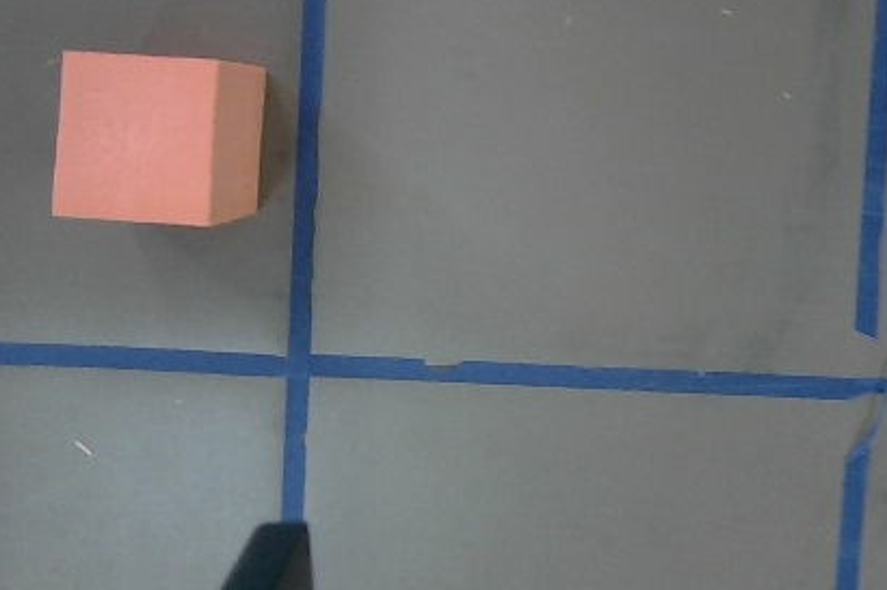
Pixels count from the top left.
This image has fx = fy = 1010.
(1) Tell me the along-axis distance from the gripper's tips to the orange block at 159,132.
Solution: 21.6 centimetres.
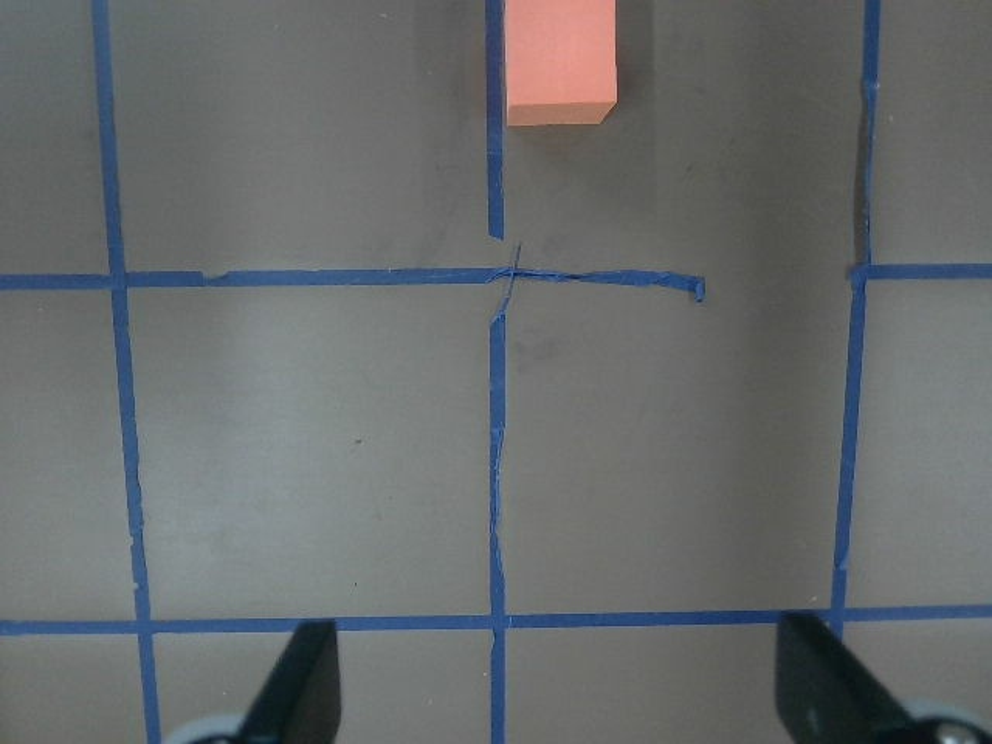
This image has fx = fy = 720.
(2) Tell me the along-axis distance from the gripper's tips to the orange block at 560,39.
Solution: 25.8 centimetres.
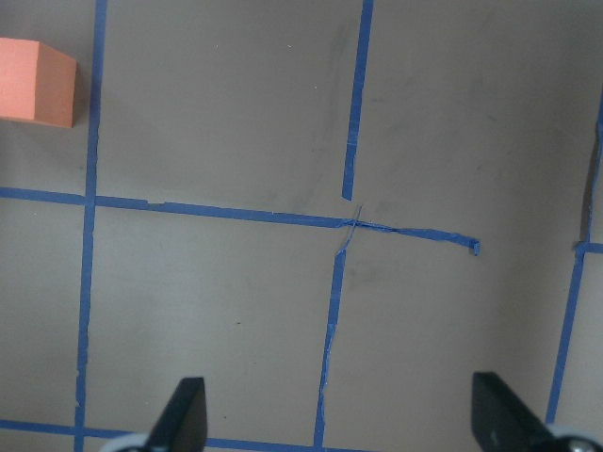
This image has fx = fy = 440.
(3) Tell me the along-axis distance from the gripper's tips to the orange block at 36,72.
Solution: 20.5 centimetres.
